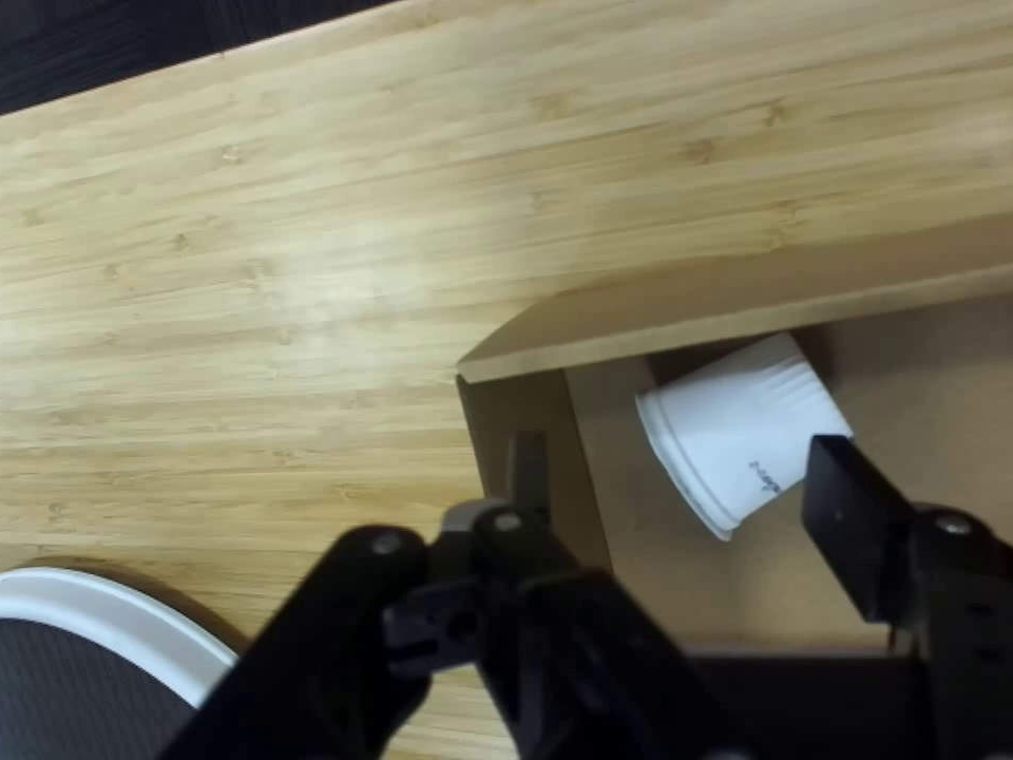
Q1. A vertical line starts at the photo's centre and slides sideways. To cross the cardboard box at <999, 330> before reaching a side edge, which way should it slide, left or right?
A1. Right

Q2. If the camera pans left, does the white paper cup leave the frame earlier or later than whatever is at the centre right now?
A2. Earlier

